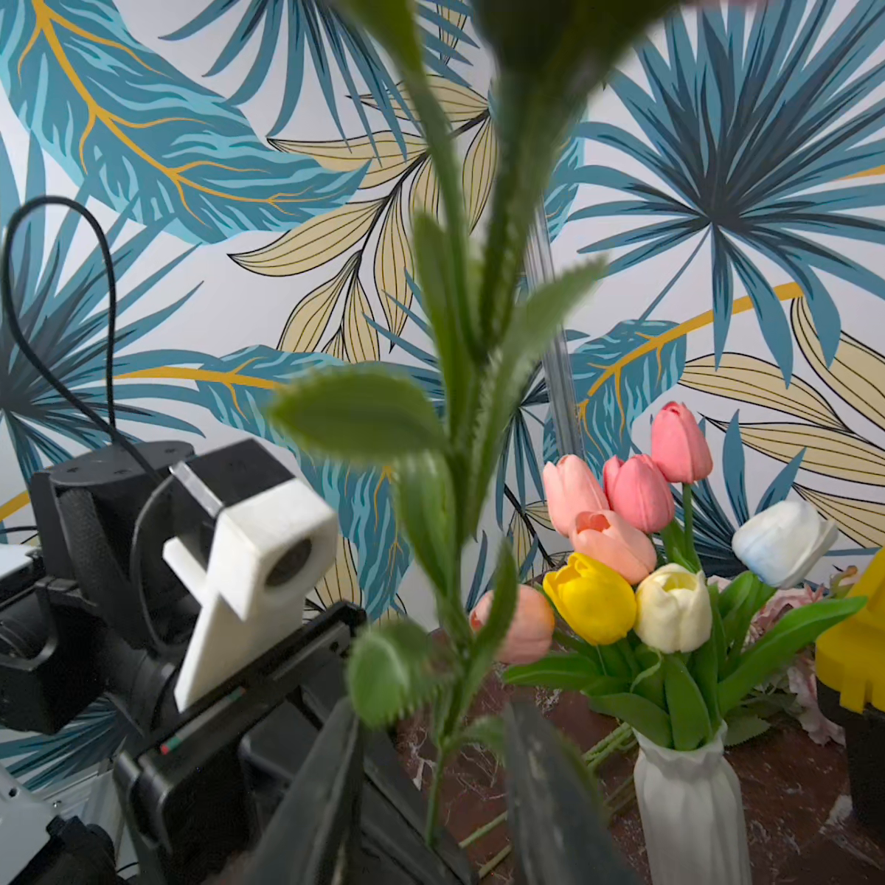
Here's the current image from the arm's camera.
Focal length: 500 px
Q: Taking image rows numbered from the bottom, is the row of the pink bloom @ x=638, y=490 minus the row of the white vase negative or positive?
a: positive b: negative
A: a
Q: Pushing a blind up over this picture from the bottom, which disappears first: the white vase or the pink bloom?
a: the white vase b: the pink bloom
A: a
Q: If this image is rotated 90 degrees clockwise, would the white vase end up below or above the gripper?
a: below b: above
A: a
Q: Rotate the picture 90 degrees clockwise: which edge, top or bottom, is the white vase now closer to?
a: bottom b: top
A: a
